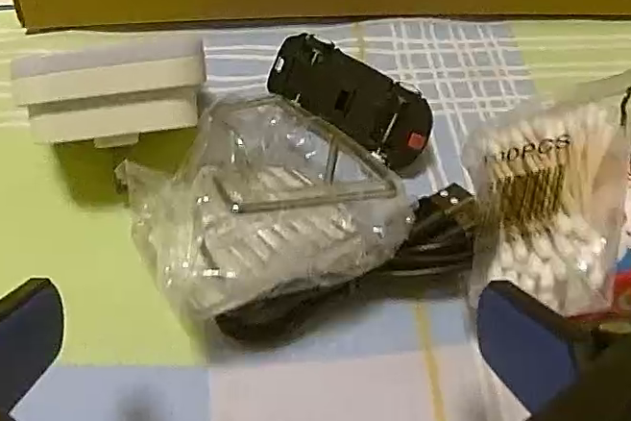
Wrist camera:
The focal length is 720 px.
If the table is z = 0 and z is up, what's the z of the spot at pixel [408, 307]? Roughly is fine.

0 inches

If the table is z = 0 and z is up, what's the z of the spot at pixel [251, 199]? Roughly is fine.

2 inches

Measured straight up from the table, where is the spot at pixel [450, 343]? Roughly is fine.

0 inches

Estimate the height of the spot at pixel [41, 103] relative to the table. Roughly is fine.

2 inches

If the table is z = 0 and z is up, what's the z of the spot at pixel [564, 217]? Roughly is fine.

2 inches

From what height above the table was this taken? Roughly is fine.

8 inches

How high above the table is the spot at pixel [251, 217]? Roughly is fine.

2 inches

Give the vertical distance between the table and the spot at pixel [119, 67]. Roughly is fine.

2 inches

